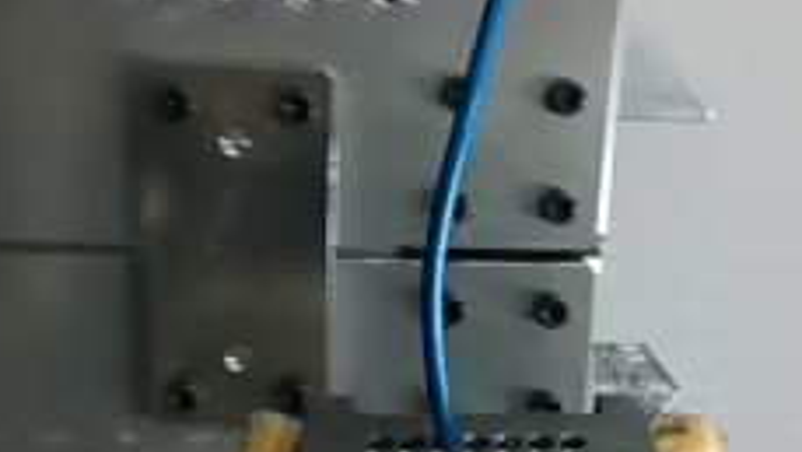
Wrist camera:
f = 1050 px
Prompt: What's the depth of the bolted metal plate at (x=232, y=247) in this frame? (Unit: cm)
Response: Around 28.4 centimetres

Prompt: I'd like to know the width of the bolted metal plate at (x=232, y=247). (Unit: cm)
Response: Around 5.2 centimetres

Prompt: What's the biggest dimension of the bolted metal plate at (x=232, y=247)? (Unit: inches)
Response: Around 3.8 inches

